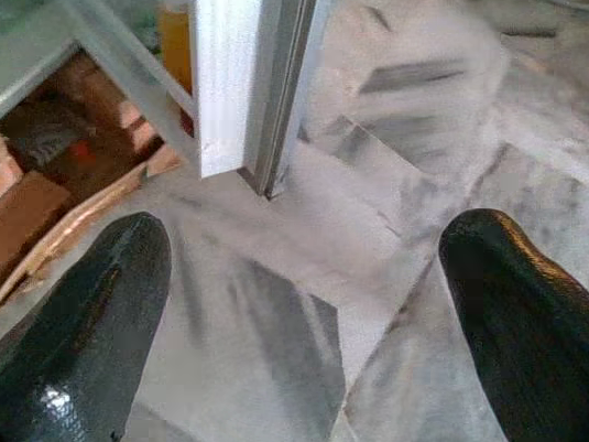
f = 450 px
[request] Which is nearer in depth, the point at (349, 222) or the point at (247, 170)? Format: JSON
[reply] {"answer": "point at (247, 170)"}
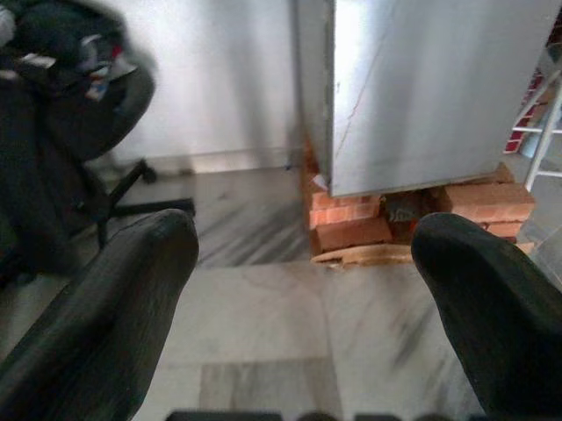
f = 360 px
[request] Which is nearer in depth, the point at (319, 236) or the point at (337, 107)? Format: JSON
[reply] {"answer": "point at (337, 107)"}
